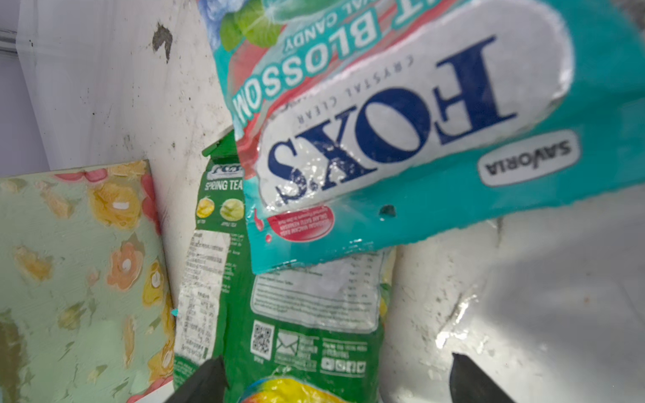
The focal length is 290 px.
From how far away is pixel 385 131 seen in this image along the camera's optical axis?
81 millimetres

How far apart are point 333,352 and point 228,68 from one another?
10.8cm

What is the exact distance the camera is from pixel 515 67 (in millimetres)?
66

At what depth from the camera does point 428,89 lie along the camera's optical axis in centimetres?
7.4

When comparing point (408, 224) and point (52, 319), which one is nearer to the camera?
point (408, 224)

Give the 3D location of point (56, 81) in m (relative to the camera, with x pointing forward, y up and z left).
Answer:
(0.433, 0.163, 0.385)

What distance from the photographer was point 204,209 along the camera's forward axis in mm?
162

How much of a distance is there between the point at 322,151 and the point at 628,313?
0.332 ft

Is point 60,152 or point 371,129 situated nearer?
point 371,129

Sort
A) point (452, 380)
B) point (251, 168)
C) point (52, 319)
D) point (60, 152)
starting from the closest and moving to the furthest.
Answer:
point (452, 380), point (251, 168), point (52, 319), point (60, 152)

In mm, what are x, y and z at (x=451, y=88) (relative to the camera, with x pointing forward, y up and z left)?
(72, 27, -33)

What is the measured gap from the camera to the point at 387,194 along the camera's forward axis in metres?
0.09

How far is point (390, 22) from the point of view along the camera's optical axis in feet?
0.26

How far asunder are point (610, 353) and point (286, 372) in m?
0.11

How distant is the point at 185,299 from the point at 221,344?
0.04 m

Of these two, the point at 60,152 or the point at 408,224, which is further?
the point at 60,152

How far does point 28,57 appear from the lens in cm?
51.8

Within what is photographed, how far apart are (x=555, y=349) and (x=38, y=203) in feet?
0.98

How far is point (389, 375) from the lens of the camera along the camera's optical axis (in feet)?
0.45

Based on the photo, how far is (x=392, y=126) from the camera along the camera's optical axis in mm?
80

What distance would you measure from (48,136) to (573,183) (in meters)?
0.73

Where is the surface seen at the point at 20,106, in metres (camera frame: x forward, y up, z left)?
(0.585, 0.174, 0.588)

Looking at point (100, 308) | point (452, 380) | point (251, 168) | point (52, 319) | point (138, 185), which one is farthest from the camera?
point (138, 185)
